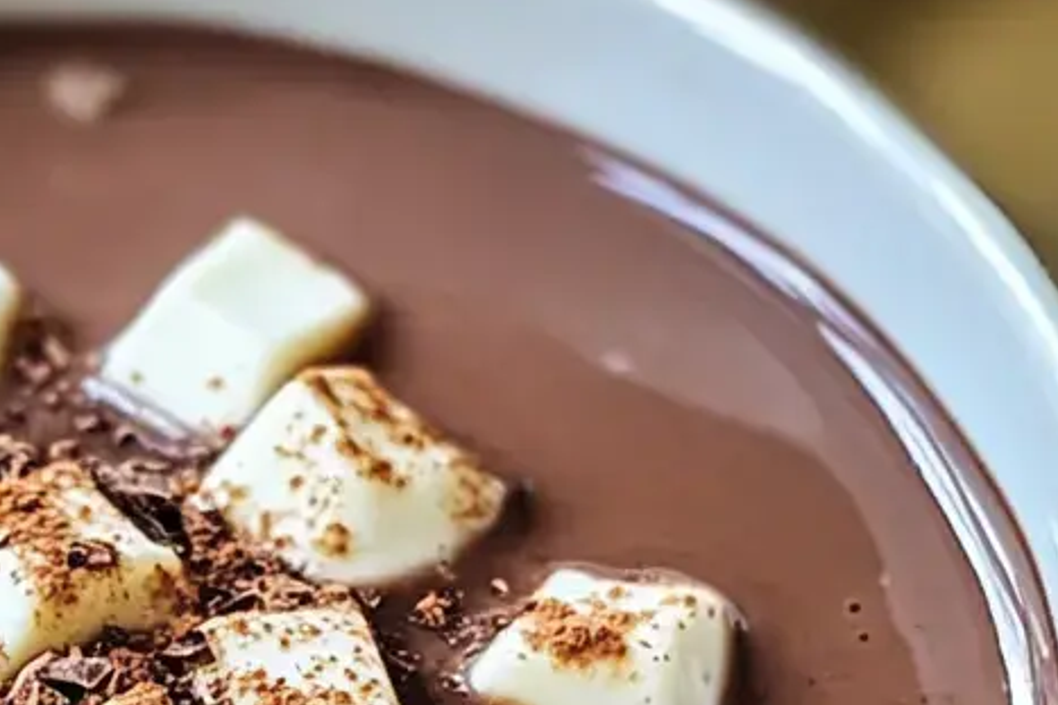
So how far away from us is the marshmallow at [350, 483] in this picture (centimetres)?
Roughly 23.4 centimeters.
Okay, how far behind pixel [476, 486] does pixel [1043, 112] sit (centimetres)?
Roughly 10.0 centimeters.
In this photo, does pixel [429, 633] lie less than 30 centimeters from the point the shot was taken from?
Yep.
